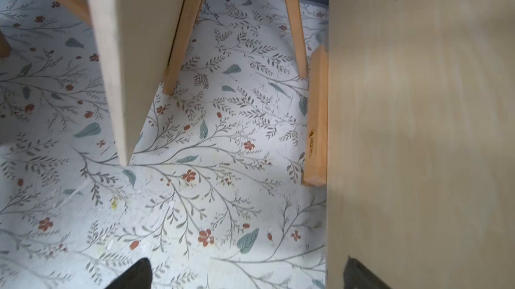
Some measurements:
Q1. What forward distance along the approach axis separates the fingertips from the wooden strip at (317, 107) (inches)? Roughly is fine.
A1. 7 inches more.

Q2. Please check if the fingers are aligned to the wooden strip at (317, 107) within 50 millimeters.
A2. Nope.

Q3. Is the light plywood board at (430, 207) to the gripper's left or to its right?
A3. I'd say right.

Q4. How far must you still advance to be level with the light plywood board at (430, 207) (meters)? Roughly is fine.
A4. The light plywood board at (430, 207): 0.04 meters.

